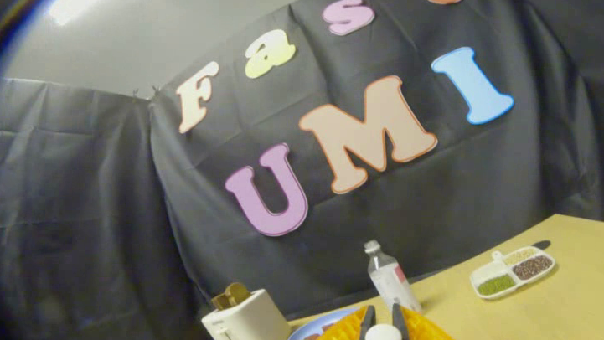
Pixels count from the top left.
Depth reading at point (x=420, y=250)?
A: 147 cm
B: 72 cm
B: 72 cm
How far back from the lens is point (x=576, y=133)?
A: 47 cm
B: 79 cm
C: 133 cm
A: 47 cm
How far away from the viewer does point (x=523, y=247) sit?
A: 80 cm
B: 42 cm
B: 42 cm
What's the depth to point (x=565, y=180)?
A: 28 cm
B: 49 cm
B: 49 cm
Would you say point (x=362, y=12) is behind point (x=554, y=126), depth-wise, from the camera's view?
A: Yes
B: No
A: Yes
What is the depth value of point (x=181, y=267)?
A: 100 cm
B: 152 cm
A: 100 cm
